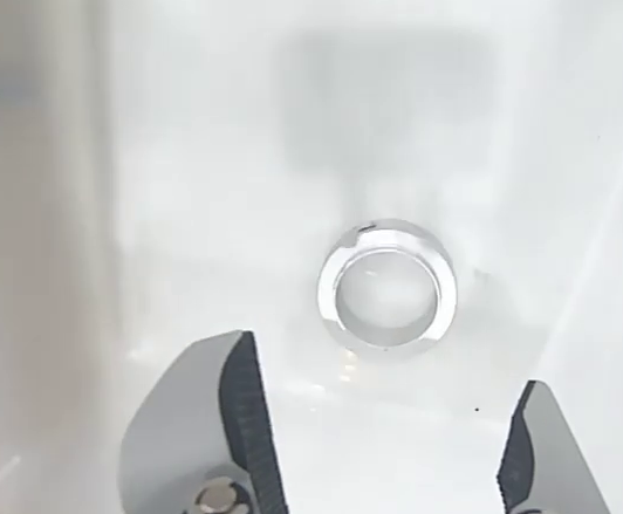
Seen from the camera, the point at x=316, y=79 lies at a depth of 7.7 inches.
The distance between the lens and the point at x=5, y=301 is 7.1 inches.
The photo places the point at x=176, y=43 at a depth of 7.8 inches.
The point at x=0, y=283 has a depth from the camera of 7.1 inches.
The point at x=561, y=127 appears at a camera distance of 7.3 inches.
